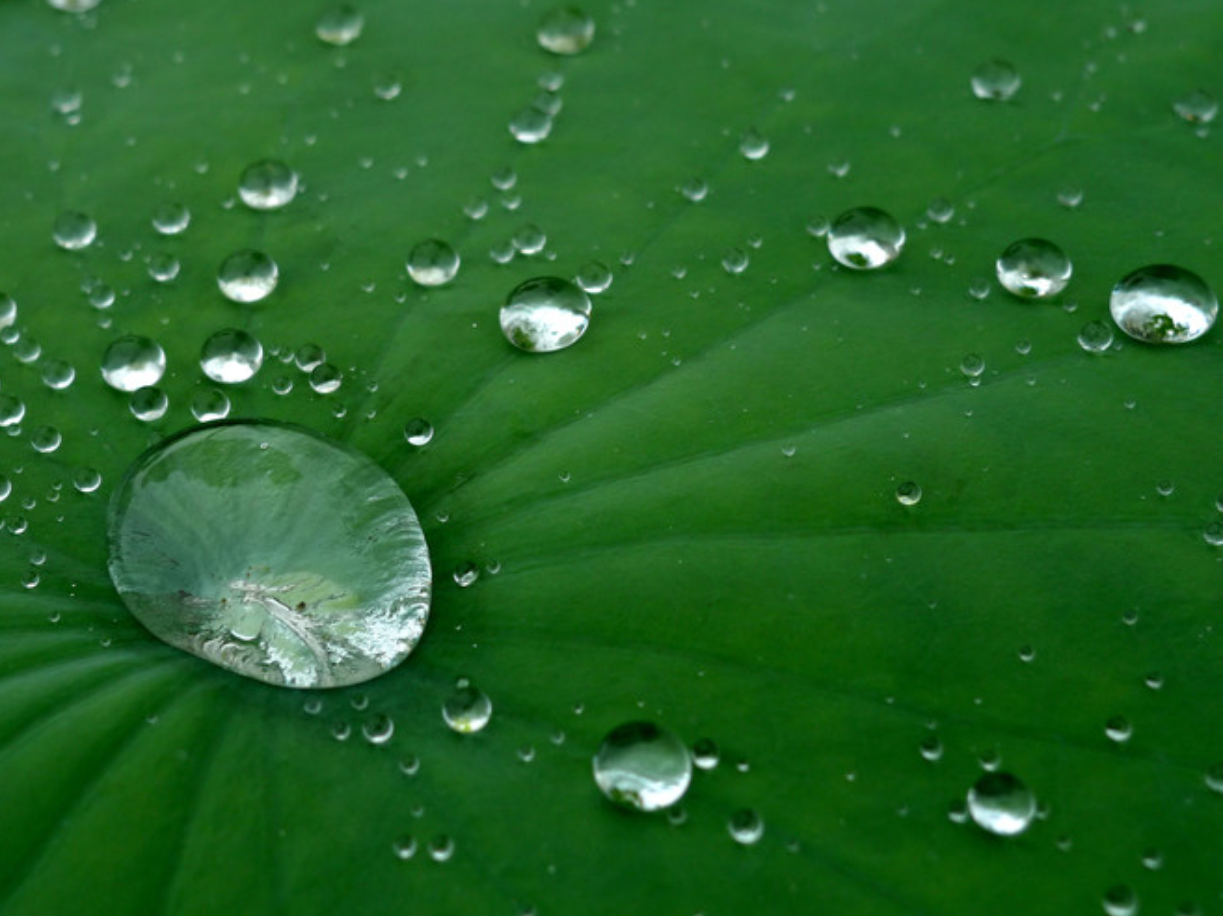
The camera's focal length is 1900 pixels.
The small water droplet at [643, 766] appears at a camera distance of 10 cm.
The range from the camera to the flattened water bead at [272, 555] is 11 cm.
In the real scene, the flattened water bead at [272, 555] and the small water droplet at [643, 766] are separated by 3 cm, point to point.
